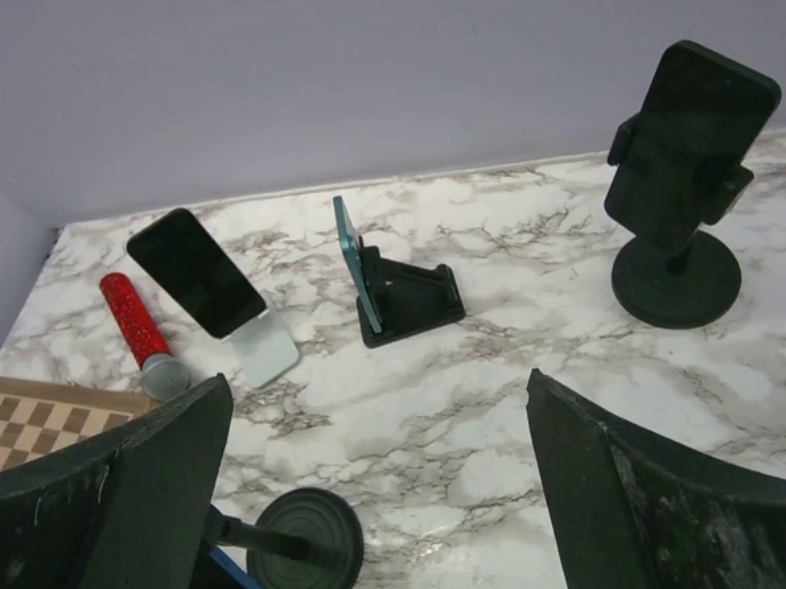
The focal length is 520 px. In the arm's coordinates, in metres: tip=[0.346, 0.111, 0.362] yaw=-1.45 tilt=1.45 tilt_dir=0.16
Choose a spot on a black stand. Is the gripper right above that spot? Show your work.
Black stand: pixel (416, 300)
Going straight down, the gripper lands at: (510, 558)
Error right in the image ~ -0.068 m
Error up in the image ~ 0.260 m
Image right, in the arm's axes = (cos(yaw), sin(yaw)) = (cos(-1.45), sin(-1.45)) = (0.121, -0.993)
Image up, in the arm's axes = (-sin(yaw), cos(yaw)) = (0.993, 0.121)
Move = error right * image right + error up * image up = -0.068 * (0.121, -0.993) + 0.260 * (0.993, 0.121) = (0.250, 0.099) m
Goal = tip + move = (0.346, 0.111) + (0.250, 0.099) = (0.596, 0.210) m
Length of the move = sqrt(0.250**2 + 0.099**2) = 0.269 m
Lined up (within 0.02 m)? 0.269 >= 0.02, so no
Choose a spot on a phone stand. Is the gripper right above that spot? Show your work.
Phone stand: pixel (678, 291)
Going straight down, the gripper lands at: (510, 558)
Error right in the image ~ 0.185 m
Error up in the image ~ 0.218 m
Image right, in the arm's axes = (cos(yaw), sin(yaw)) = (cos(-1.45), sin(-1.45)) = (0.121, -0.993)
Image up, in the arm's axes = (-sin(yaw), cos(yaw)) = (0.993, 0.121)
Move = error right * image right + error up * image up = 0.185 * (0.121, -0.993) + 0.218 * (0.993, 0.121) = (0.239, -0.157) m
Goal = tip + move = (0.346, 0.111) + (0.239, -0.157) = (0.585, -0.046) m
Length of the move = sqrt(0.239**2 + (-0.157)**2) = 0.286 m
Lined up (within 0.02 m)? 0.286 >= 0.02, so no
